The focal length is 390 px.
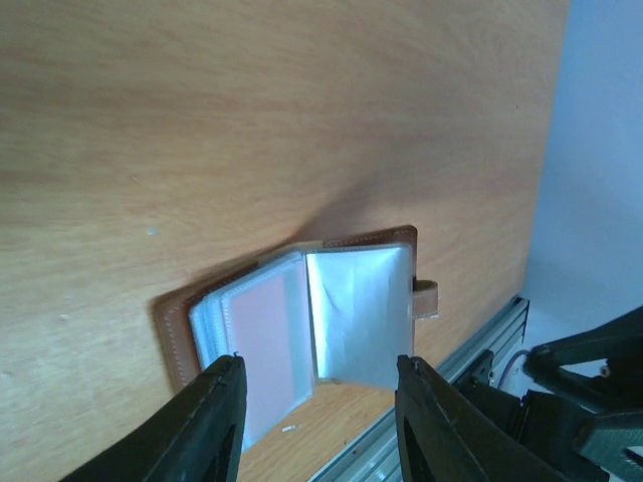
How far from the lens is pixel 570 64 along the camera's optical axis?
1.993ft

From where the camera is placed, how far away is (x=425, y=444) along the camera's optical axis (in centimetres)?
7.7

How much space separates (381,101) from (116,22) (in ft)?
0.56

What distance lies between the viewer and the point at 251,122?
7.37 inches

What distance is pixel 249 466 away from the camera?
0.763 ft

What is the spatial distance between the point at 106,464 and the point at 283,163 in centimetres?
17.1

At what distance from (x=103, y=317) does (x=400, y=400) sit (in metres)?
0.12

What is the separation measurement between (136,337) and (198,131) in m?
0.09

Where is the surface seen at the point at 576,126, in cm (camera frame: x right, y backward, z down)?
(40.9, -61.8, -17.8)

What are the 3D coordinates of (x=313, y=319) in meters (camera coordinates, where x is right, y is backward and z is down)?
(-0.003, -0.234, 0.049)

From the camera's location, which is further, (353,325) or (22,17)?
(353,325)

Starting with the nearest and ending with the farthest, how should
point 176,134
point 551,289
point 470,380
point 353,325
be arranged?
point 176,134, point 353,325, point 470,380, point 551,289

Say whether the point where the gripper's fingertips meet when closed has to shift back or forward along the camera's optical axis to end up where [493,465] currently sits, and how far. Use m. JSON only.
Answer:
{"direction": "back", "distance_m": 0.043}

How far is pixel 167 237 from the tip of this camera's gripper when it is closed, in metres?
0.10

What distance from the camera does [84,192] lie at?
139 millimetres

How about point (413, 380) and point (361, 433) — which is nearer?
point (413, 380)

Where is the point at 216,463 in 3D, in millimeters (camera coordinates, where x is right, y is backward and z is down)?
(-21, -80, 46)

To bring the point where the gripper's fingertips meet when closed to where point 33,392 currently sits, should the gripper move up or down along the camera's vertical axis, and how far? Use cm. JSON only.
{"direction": "down", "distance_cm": 2.1}

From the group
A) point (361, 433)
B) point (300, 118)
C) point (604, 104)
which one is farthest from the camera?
point (604, 104)

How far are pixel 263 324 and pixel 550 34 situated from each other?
57.1cm

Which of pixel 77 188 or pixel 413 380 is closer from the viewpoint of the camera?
pixel 413 380

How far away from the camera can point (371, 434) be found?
0.34 metres

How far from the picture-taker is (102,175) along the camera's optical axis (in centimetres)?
14.2

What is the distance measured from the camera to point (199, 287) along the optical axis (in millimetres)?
182

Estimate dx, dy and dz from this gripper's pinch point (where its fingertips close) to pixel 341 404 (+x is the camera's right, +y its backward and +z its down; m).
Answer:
(0.017, -0.202, 0.092)

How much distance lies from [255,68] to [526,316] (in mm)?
727

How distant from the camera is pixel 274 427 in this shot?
0.24m
